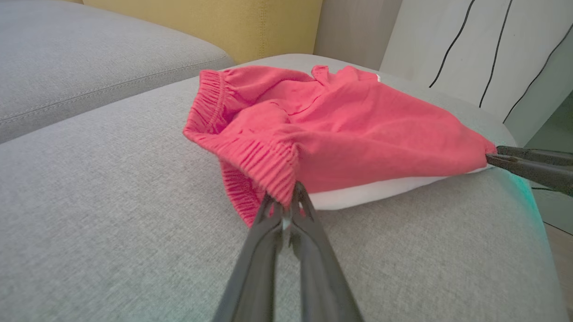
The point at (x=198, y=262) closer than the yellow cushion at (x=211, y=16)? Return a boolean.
true

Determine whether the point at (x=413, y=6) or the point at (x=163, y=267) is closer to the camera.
the point at (x=163, y=267)

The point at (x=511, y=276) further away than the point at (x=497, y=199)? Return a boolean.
false

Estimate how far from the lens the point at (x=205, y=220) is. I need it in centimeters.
13.7 centimeters

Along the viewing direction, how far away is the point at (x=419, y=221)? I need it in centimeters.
16.2 centimeters

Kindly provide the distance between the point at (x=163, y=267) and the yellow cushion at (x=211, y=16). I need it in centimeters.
70.1 centimeters

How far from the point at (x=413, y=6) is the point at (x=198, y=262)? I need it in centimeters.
105.6 centimeters

